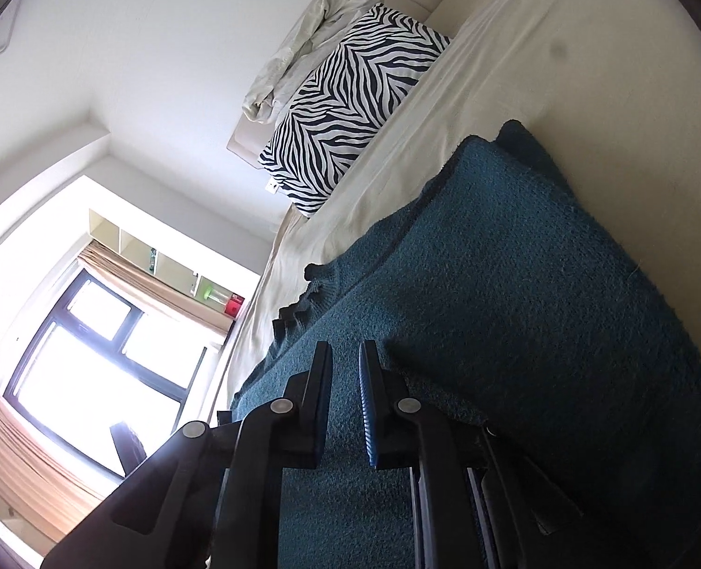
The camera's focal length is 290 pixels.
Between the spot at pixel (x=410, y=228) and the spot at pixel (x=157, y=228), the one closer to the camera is the spot at pixel (x=410, y=228).
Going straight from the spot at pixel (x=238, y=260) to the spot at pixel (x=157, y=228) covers 74.9 centimeters.
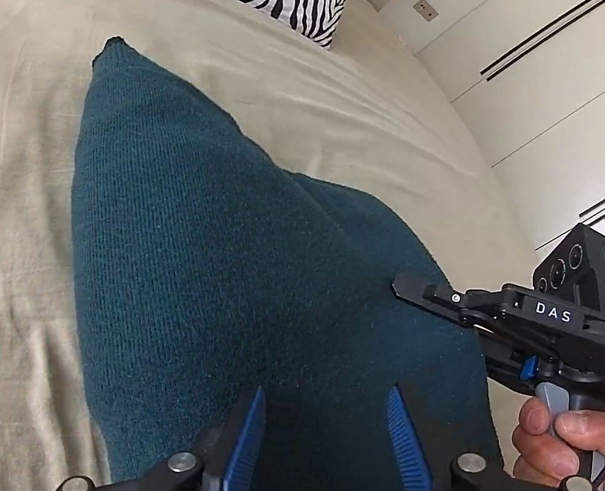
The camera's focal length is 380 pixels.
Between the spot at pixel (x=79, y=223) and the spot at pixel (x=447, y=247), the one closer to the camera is the spot at pixel (x=79, y=223).
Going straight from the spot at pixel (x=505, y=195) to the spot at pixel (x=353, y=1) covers 93.2 centimeters.
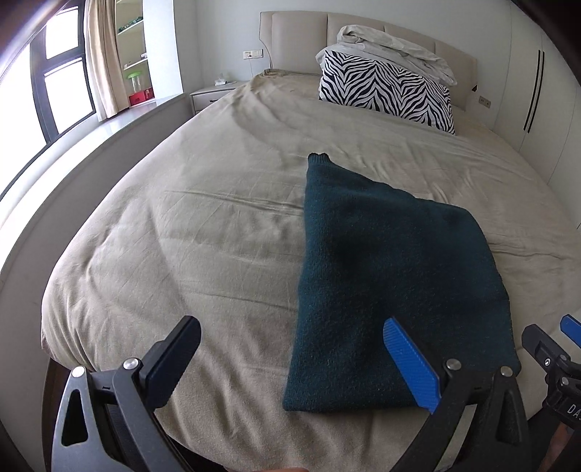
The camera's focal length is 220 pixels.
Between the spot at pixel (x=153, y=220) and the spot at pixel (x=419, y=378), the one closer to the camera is the spot at pixel (x=419, y=378).
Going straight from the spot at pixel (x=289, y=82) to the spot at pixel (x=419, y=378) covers 143.0 centimeters.
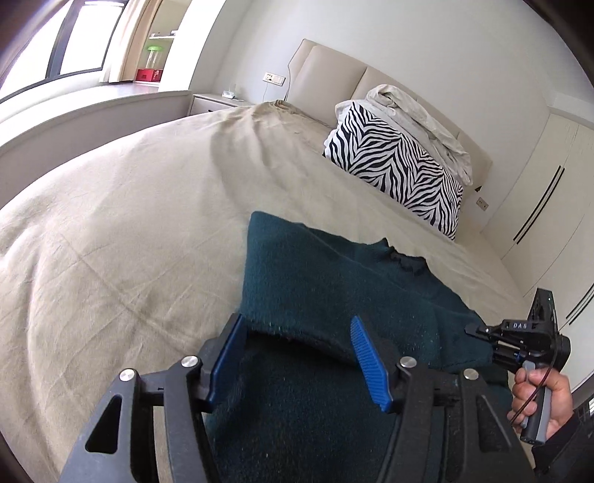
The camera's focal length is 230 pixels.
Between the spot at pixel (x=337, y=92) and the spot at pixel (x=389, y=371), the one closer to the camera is the spot at pixel (x=389, y=371).
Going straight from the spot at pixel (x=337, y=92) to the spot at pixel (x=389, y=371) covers 180.7 centimeters.
